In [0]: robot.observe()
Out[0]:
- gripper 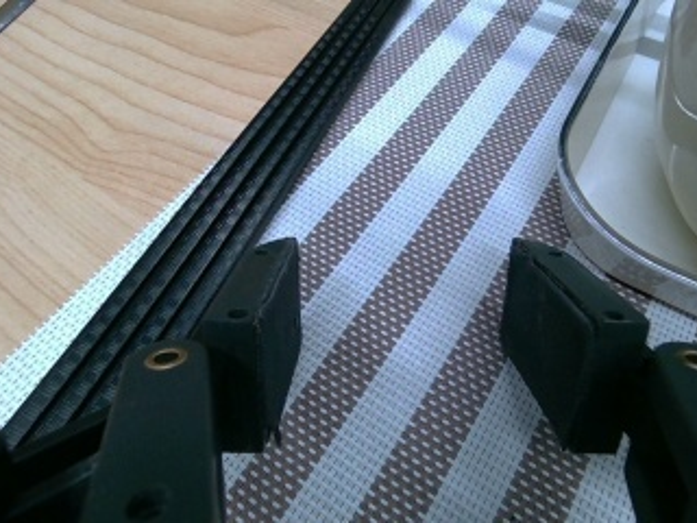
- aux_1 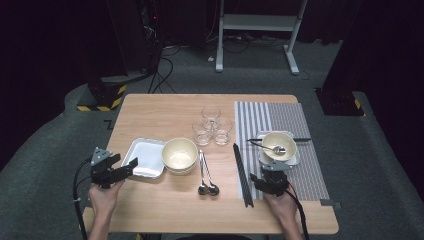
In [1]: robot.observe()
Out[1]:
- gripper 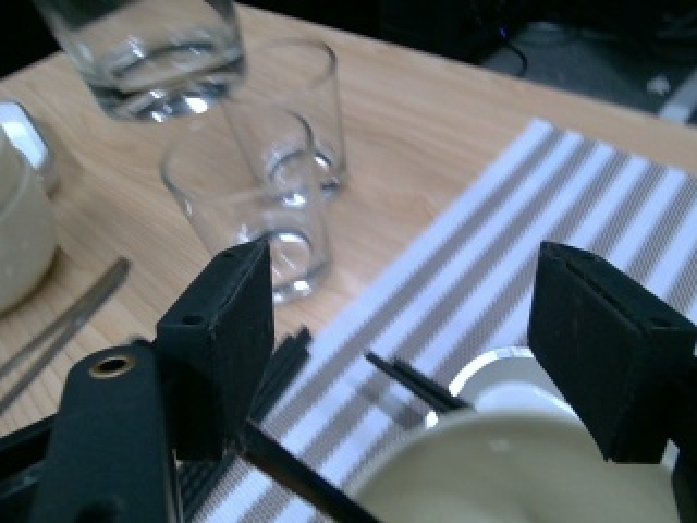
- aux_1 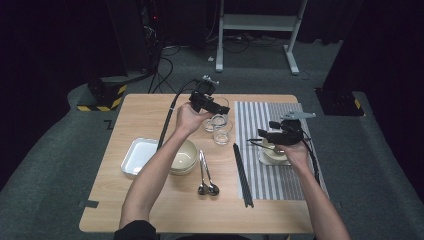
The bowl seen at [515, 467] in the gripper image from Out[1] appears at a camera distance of 156 millimetres.
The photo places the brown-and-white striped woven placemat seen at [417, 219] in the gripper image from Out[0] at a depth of 124 millimetres.
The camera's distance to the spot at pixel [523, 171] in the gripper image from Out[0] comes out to 131 millimetres.
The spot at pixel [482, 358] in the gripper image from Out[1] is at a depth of 208 millimetres.
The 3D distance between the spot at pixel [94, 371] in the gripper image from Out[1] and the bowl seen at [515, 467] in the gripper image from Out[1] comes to 139 millimetres.
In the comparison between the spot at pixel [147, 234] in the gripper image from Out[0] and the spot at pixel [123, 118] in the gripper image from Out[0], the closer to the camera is the spot at pixel [147, 234] in the gripper image from Out[0].
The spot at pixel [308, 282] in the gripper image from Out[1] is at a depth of 265 millimetres.
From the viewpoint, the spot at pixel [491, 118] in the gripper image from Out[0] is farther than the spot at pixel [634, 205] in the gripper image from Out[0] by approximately 20 millimetres.
